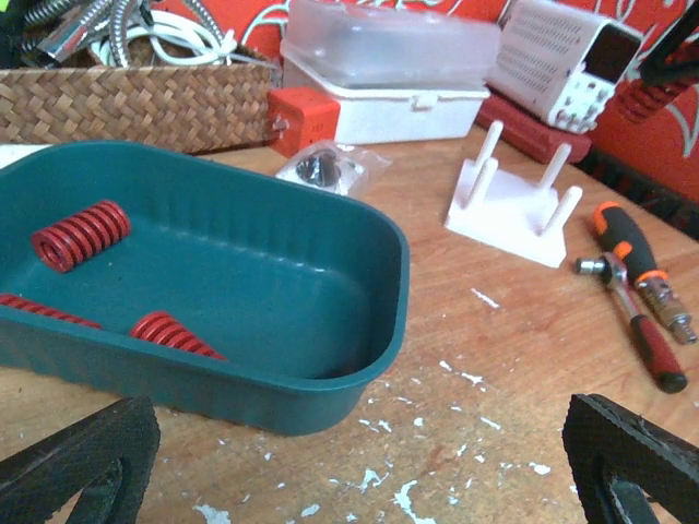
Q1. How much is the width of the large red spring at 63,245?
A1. approx. 1.1 in

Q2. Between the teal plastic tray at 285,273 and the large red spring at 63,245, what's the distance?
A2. approx. 5.6 in

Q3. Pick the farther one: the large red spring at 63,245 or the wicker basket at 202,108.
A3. the wicker basket

